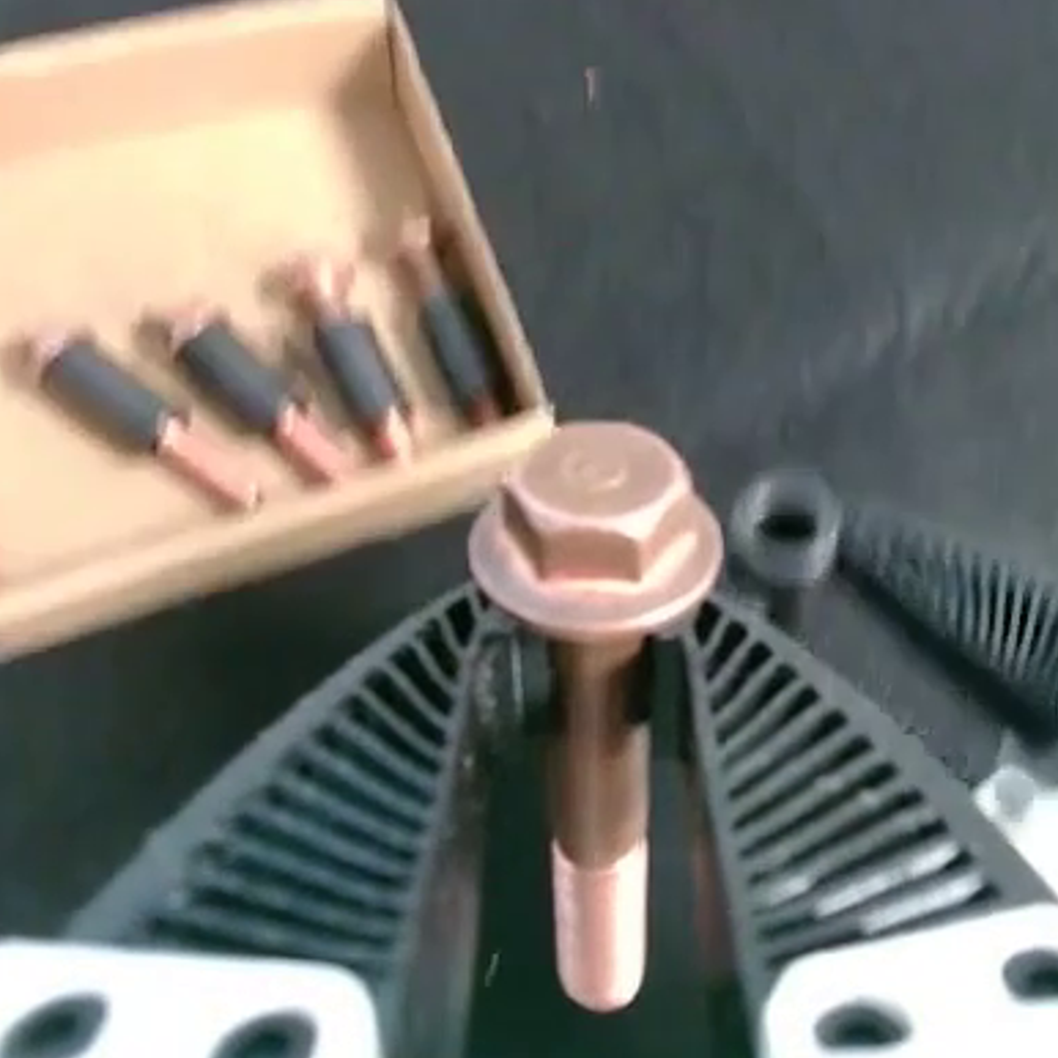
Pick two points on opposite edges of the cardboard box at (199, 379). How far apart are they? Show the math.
Actual size ≈ 15.9 cm
Opposite edges: (123, 23), (243, 580)
Apparent size = sqrt((243 - 123)^2 + (580 - 23)^2) = 570 px
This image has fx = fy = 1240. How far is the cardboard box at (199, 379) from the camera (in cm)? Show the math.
Depth = focal length * actual size / apparent size = 1240 * 15.9 / 570 = 34.6 cm
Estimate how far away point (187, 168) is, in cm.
36.9
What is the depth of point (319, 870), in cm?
8.6
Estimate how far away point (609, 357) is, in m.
0.38
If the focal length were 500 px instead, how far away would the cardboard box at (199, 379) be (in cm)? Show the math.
Depth = focal length * actual size / apparent size = 500 * 15.9 / 570 = 13.9 cm
